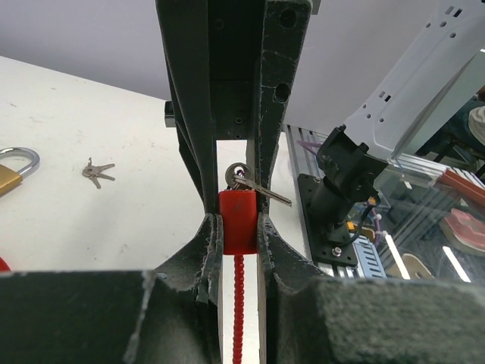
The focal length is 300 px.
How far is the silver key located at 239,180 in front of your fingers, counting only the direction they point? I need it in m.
Approx. 0.015 m
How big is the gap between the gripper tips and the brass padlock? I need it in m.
Approx. 0.353 m
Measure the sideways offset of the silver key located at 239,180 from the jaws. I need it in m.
Left by 0.002 m
